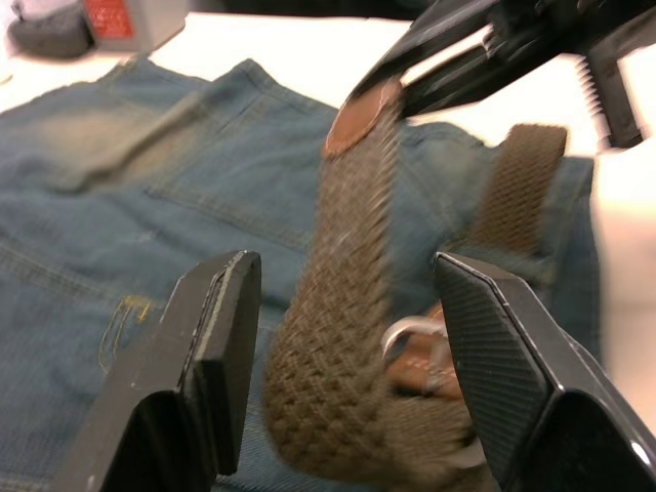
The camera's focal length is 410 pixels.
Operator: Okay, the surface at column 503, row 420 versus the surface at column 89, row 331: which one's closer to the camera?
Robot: surface at column 503, row 420
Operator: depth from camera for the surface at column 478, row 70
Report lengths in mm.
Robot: 142
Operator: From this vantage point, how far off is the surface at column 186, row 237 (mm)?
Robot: 249
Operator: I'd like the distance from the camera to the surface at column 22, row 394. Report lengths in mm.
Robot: 177
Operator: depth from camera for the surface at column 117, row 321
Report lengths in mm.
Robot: 200
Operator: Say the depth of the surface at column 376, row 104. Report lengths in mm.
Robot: 142
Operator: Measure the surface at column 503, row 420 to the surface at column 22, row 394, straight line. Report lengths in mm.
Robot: 200
